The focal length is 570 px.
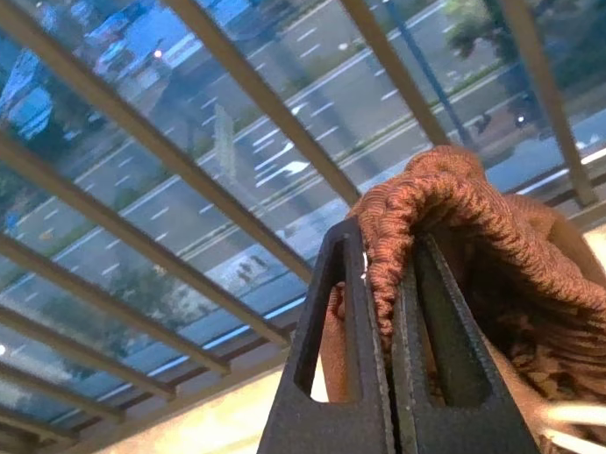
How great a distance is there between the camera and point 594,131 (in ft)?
2.44

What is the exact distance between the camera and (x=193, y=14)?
544 mm

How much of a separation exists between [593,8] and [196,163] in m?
0.47

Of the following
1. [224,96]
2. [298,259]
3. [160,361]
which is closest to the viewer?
[224,96]

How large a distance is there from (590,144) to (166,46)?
1.827 feet

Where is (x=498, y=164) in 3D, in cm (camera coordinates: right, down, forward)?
(25.9, -8.4, 75.7)

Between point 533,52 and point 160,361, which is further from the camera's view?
point 160,361

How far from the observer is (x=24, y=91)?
57.9 centimetres

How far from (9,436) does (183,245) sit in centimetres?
68.6

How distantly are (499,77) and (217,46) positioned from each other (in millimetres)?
318

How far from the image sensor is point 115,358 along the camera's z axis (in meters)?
0.96

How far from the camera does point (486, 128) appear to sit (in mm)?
707

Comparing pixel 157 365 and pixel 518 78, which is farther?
pixel 157 365

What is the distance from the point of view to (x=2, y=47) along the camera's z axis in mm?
541

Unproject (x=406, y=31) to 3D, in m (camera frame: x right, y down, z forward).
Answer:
(0.105, -0.200, 0.593)

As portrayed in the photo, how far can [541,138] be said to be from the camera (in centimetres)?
73.1

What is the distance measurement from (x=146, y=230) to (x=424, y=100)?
15.05 inches

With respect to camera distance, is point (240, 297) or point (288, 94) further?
point (240, 297)

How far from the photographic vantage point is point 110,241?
29.56 inches

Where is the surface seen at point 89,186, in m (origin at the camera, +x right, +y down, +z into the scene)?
(-0.252, -0.047, 0.678)

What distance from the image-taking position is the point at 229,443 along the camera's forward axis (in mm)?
979

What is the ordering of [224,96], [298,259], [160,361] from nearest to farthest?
[224,96]
[298,259]
[160,361]

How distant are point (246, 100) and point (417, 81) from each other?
189 millimetres
